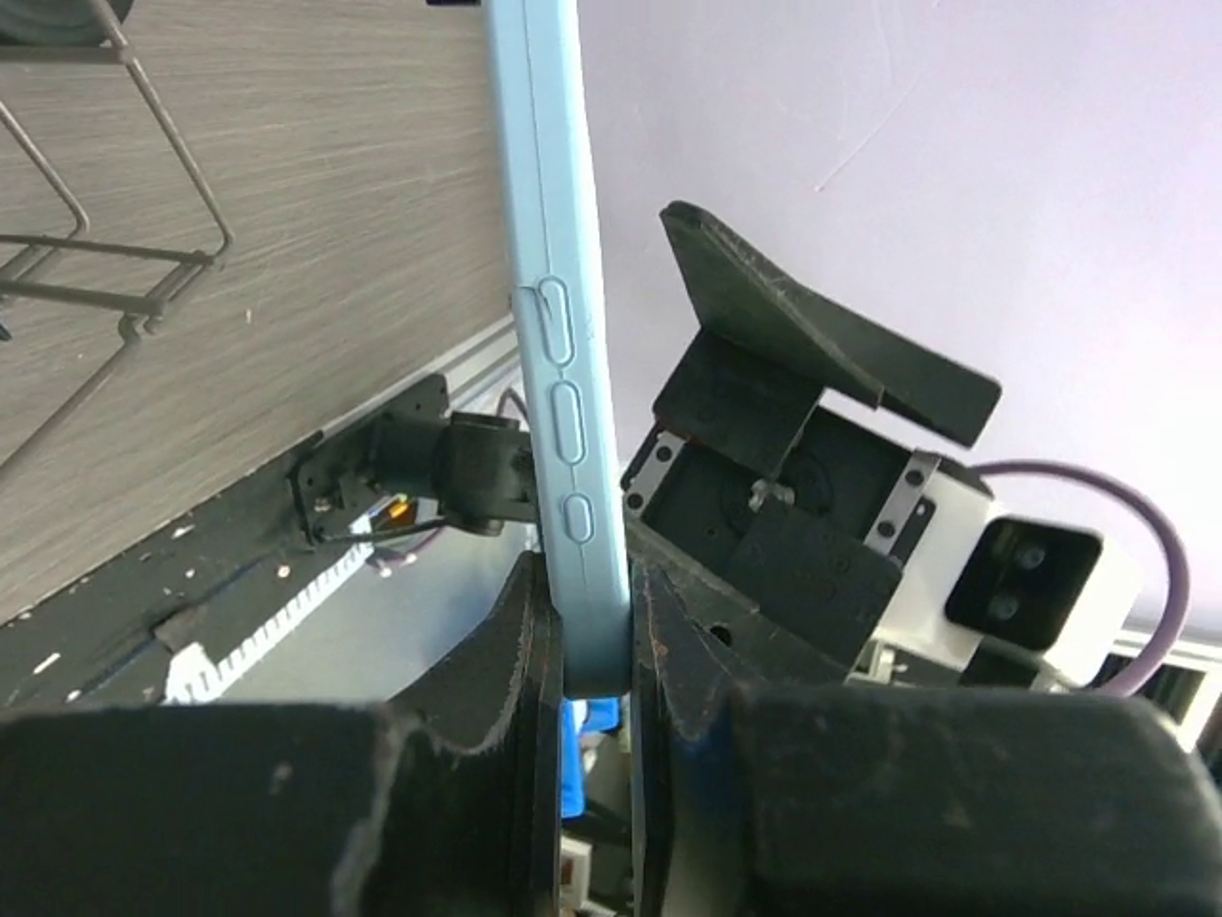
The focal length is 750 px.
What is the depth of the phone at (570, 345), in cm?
10.5
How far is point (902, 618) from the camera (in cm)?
24.5
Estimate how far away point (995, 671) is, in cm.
22.5
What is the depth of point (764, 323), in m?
0.227
